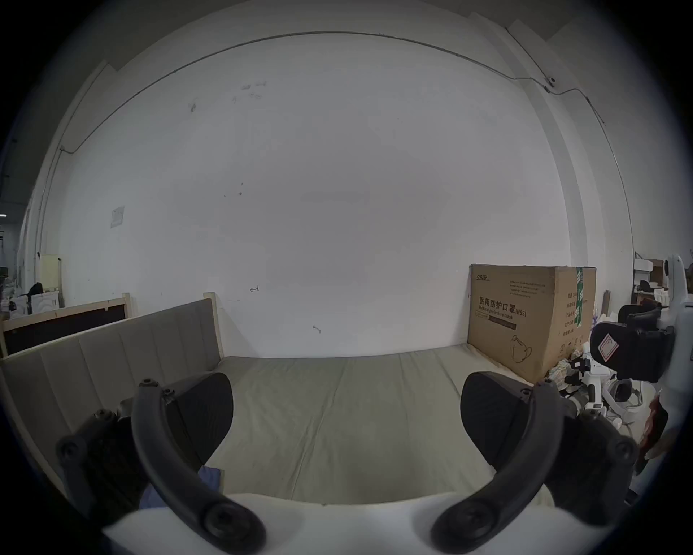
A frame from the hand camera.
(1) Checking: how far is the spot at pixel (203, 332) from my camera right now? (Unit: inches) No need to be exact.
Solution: About 33 in from the camera.
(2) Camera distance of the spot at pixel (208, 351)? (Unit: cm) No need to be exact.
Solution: I'd estimate 86 cm.
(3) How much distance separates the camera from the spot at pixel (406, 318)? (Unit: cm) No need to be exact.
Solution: It's roughly 109 cm from the lens.
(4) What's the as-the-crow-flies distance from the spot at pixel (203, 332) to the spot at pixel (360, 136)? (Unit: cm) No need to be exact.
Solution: The distance is about 137 cm.
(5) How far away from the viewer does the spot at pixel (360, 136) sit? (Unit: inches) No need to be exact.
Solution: The depth is 40 in.
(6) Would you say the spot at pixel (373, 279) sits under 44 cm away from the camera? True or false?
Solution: False.
